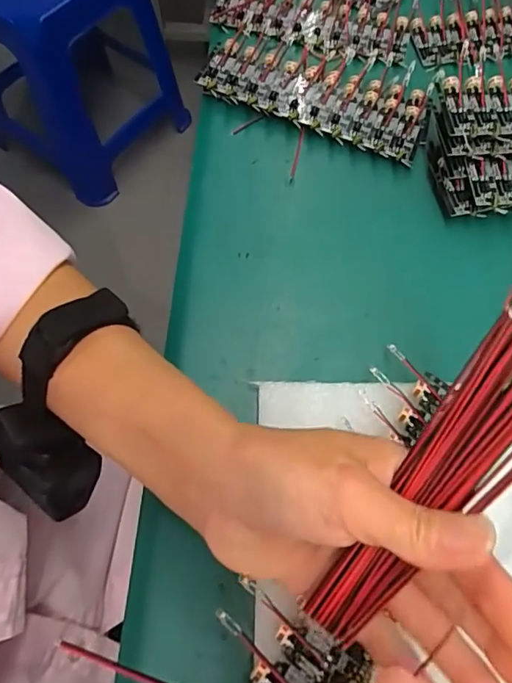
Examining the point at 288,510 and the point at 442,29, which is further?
the point at 442,29

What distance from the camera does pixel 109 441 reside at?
235 mm

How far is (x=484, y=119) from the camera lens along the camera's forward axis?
290 millimetres

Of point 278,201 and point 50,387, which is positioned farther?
point 278,201

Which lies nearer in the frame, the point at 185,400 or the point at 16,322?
the point at 185,400

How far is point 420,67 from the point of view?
0.35 metres

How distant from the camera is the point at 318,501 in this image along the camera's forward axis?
17.8 cm

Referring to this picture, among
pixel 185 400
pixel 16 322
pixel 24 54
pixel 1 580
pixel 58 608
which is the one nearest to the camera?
pixel 185 400

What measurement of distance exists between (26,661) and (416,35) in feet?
1.64

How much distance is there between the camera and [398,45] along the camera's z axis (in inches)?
14.05

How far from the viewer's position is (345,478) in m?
0.18

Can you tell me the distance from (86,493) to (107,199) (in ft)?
3.54

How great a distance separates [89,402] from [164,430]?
1.76 inches

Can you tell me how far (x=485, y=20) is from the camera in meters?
0.36

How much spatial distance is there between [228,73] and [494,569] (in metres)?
0.33

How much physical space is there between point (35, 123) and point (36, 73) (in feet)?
1.24

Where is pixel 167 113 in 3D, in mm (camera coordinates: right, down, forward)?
(-225, -584, 1209)

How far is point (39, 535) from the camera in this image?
341 mm

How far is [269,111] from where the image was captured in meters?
0.33

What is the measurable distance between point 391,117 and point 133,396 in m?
0.26

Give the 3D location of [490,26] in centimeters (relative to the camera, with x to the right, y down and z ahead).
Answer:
(19.2, -25.8, 36.2)

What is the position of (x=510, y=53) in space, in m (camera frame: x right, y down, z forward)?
(0.205, -0.232, 0.359)

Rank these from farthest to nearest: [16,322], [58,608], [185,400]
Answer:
1. [58,608]
2. [16,322]
3. [185,400]
